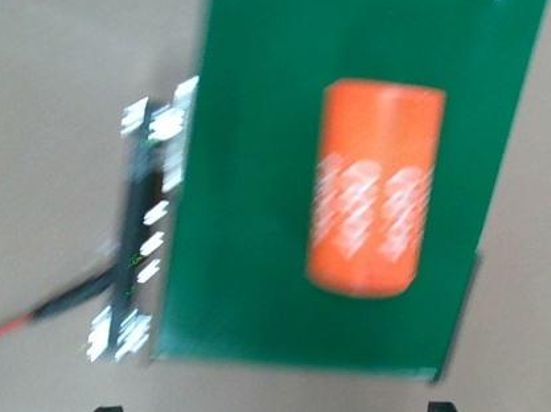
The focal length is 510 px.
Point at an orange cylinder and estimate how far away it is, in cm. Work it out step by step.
Position in the image: (371, 206)
Opposite edges: (317, 183), (428, 197)
Span in pixels = √((428 − 317)² + (197 − 183)²) = 112 px
Physical span ≈ 4.9 cm
Distance from the camera = focal length × physical span ÷ span in pixels = 510 × 4.9 ÷ 112 = 22.3 cm
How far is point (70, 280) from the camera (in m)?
0.297
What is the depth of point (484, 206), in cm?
25.2
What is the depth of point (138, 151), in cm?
24.2
